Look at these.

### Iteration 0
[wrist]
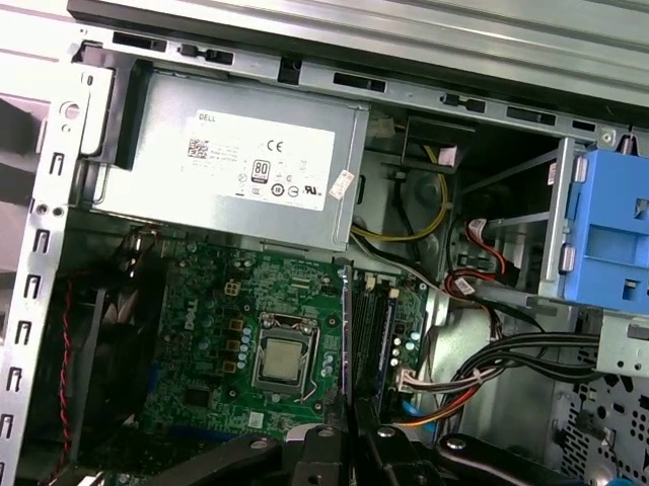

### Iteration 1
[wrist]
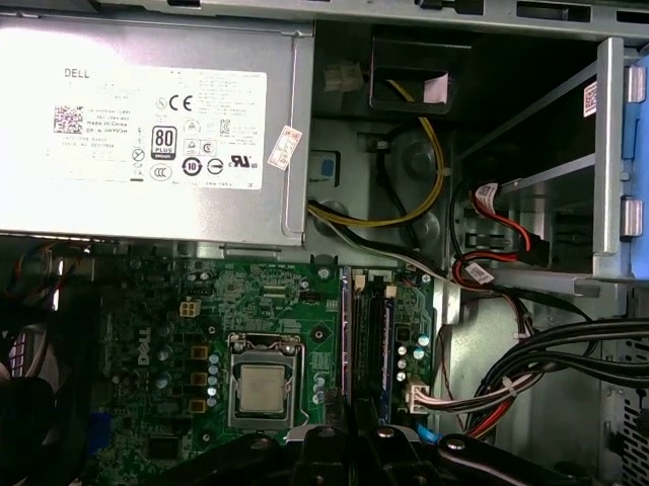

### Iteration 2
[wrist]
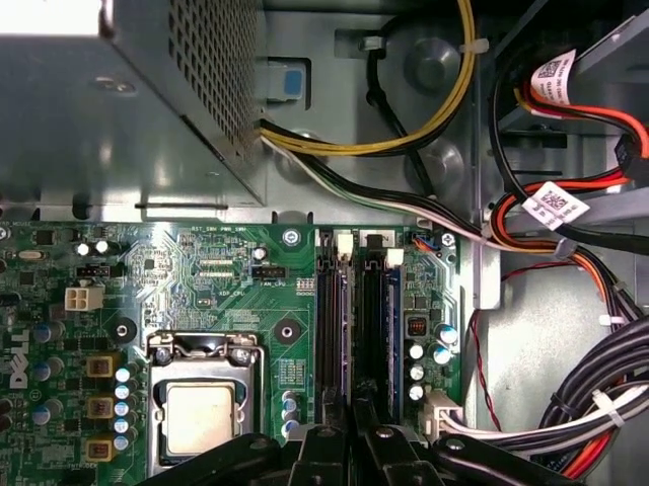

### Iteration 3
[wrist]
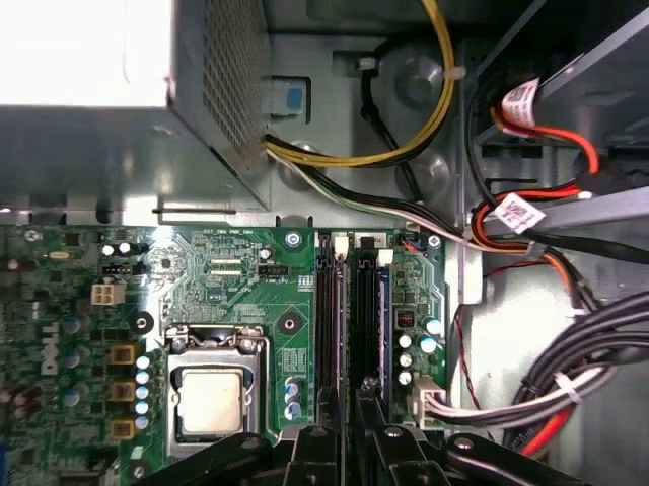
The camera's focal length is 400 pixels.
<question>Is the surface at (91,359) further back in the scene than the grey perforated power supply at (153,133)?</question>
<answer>Yes.</answer>
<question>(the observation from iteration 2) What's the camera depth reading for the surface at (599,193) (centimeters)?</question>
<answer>That's 13.0 centimeters.</answer>
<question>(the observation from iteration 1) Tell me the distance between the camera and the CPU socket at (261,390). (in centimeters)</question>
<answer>The depth is 27.6 centimeters.</answer>
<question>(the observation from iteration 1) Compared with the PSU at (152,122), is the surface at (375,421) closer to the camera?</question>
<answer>Yes.</answer>
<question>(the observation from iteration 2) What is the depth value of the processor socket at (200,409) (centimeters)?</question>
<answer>Roughly 17.6 centimeters.</answer>
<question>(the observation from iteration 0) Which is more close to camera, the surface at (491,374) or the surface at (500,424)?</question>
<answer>The surface at (491,374) is in front.</answer>
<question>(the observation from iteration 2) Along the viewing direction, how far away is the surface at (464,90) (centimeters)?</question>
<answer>Close to 14.7 centimeters.</answer>
